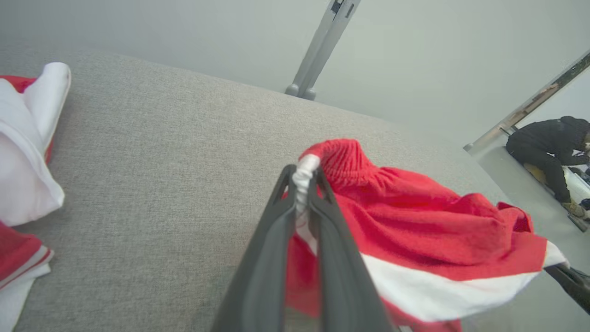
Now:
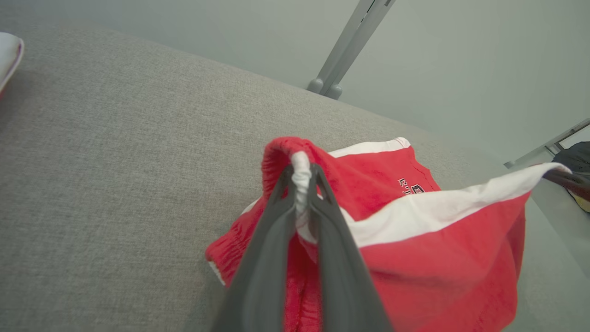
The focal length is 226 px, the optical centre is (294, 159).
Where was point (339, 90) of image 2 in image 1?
[313, 93]
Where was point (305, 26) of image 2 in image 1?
[278, 39]
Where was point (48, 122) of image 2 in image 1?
[95, 130]
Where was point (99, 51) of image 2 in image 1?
[116, 72]
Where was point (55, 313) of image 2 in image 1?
[137, 261]
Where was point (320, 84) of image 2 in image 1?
[296, 88]
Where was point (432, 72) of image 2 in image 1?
[391, 71]
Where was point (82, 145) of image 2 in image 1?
[127, 146]
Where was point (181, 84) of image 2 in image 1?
[189, 95]
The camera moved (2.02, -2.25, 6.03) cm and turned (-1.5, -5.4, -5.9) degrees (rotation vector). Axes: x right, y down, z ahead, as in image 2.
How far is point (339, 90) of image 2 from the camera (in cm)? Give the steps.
Match in image 1: (313, 93)
Lens distortion: small
Corrected for the turn = (313, 93) rotated by (1.5, 5.4, 5.9) degrees = (342, 89)
Disparity in x = 342 - 339 = 3 px, too small to triangulate
Depth by eye ≈ 68.3 cm
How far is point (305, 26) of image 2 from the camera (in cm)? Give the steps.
Match in image 1: (278, 39)
Lens distortion: small
Corrected for the turn = (278, 39) rotated by (1.5, 5.4, 5.9) degrees = (312, 31)
Disparity in x = 312 - 305 = 7 px, too small to triangulate
Depth by eye ≈ 53.1 cm
